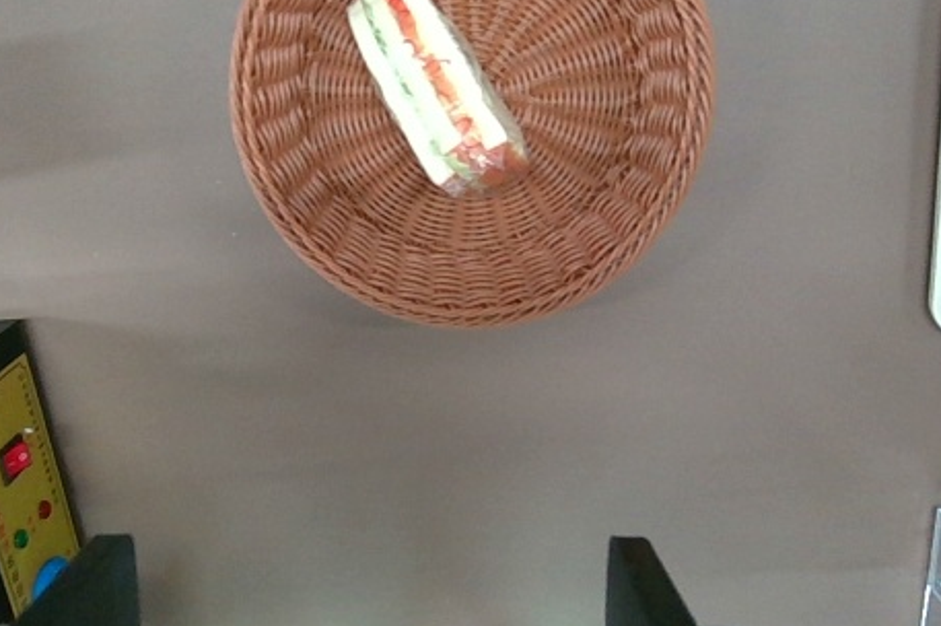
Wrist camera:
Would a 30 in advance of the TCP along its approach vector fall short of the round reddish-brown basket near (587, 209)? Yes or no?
no
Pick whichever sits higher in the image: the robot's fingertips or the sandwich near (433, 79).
The sandwich near (433, 79) is higher in the image.
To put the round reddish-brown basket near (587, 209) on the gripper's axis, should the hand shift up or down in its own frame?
The gripper should go up.
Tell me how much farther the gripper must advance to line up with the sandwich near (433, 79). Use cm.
30.0 cm ahead.
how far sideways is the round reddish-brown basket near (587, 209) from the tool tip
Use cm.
Best guess: 11.6 cm right.
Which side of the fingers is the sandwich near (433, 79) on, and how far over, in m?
Close to 0.011 m right.
